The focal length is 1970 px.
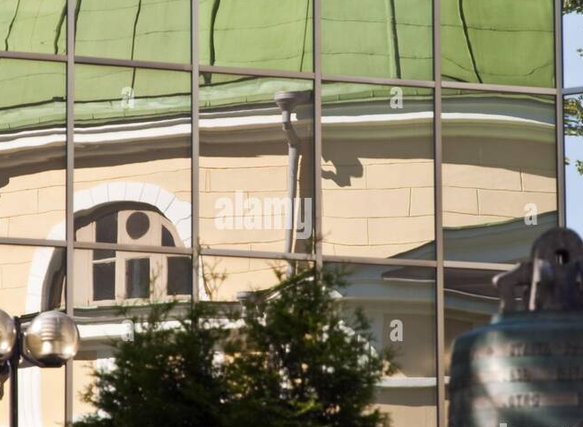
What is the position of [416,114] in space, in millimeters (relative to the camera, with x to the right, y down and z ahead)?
(1838, -1457, 29005)

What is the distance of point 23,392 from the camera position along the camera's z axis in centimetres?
2650

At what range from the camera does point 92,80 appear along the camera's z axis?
2771cm

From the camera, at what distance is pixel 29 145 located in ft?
89.3

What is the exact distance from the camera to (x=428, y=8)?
2942cm

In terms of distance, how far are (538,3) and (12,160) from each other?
847 centimetres

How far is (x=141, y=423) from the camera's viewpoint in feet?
64.1

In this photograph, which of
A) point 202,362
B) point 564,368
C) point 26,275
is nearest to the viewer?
point 564,368

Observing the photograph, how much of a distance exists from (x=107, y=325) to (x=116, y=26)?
14.3 feet

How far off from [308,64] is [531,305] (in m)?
17.2

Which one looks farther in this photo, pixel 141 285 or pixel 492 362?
pixel 141 285

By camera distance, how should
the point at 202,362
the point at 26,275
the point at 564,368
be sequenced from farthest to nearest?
the point at 26,275 → the point at 202,362 → the point at 564,368

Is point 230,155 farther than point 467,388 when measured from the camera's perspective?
Yes

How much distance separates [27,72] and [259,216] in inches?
150

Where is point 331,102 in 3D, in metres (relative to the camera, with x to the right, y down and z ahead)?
(0.58, -1.61, 28.65)

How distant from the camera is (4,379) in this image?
24864 millimetres

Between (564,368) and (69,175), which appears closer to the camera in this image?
(564,368)

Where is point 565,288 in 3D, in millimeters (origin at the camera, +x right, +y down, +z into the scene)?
(1612, 443, 11627)

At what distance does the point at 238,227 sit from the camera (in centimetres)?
2781

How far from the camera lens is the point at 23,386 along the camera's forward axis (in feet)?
87.2

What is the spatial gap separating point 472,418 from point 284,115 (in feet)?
55.6

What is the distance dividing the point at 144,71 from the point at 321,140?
272 centimetres

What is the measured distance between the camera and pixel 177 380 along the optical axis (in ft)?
64.9
